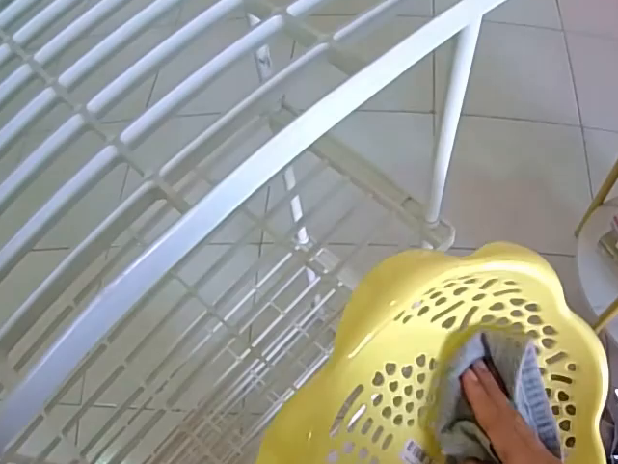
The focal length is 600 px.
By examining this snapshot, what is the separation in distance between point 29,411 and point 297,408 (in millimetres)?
288

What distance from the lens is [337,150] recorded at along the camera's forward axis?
18.88 inches

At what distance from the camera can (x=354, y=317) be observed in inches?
9.89

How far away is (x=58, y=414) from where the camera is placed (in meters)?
0.410

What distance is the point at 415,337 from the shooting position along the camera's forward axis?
34.0 cm

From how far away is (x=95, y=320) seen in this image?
0.438m

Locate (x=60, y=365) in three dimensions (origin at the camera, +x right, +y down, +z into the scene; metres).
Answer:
(-0.195, 0.092, 0.425)

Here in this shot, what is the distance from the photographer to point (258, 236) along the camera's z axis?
462 mm

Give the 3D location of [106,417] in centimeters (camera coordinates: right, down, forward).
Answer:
(-15.6, 13.0, 41.2)

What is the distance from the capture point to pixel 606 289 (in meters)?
0.789

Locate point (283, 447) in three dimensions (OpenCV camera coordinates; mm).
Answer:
(-11, 85, 226)

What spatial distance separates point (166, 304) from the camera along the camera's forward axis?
0.443 meters

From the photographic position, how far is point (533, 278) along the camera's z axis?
0.319 m
